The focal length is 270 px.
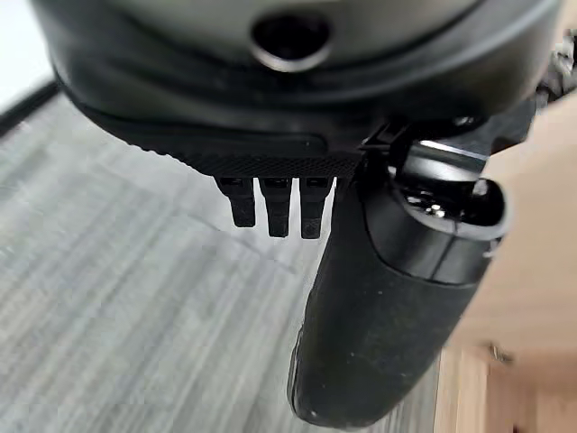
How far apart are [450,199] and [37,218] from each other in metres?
0.620

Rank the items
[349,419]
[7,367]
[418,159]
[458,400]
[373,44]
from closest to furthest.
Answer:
[373,44] < [418,159] < [349,419] < [7,367] < [458,400]

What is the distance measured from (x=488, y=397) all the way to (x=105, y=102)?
0.862 metres

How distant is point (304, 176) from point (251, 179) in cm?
7.5

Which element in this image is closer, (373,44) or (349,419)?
(373,44)

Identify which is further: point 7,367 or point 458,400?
point 458,400

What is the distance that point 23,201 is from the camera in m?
0.456

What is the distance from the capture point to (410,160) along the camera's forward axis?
0.067 m

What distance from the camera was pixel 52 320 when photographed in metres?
0.428

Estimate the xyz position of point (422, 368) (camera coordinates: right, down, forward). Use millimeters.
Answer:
(35, 42, 80)

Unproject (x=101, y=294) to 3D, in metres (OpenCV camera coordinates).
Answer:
(-0.340, 0.114, 0.464)

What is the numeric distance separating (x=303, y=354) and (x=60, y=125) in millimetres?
655

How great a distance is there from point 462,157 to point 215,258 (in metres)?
0.537

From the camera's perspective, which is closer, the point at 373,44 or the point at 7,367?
the point at 373,44

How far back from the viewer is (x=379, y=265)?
0.231 feet

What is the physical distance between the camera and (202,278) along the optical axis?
53.3cm

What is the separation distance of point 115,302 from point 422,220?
0.549 metres

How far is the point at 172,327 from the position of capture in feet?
1.609

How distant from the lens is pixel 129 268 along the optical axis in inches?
19.31

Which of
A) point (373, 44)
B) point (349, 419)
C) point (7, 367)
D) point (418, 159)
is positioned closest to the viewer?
point (373, 44)

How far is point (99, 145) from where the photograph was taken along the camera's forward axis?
0.528 meters

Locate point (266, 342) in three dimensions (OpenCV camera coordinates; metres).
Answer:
(-0.070, 0.229, 0.544)

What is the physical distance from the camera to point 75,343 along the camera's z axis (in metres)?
0.432
